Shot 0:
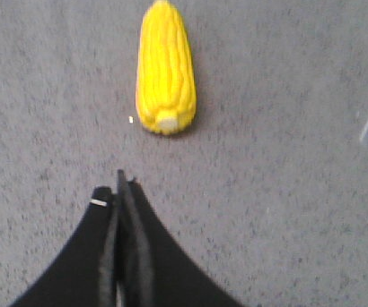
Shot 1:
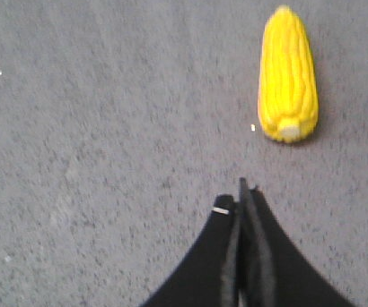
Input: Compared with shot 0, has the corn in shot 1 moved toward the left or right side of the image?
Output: right
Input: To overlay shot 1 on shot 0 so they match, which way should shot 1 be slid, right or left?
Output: left
